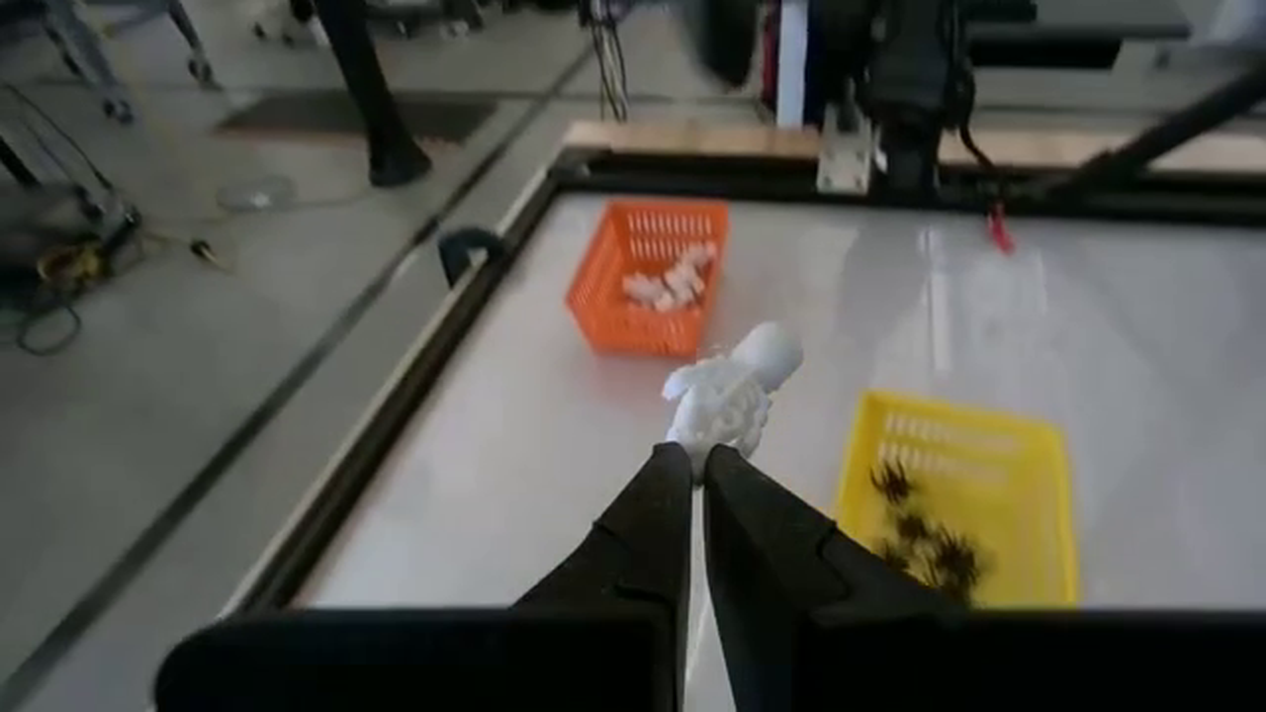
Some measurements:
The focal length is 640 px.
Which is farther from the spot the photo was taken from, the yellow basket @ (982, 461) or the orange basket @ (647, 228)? The orange basket is deeper.
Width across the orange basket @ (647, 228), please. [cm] 12.5 cm
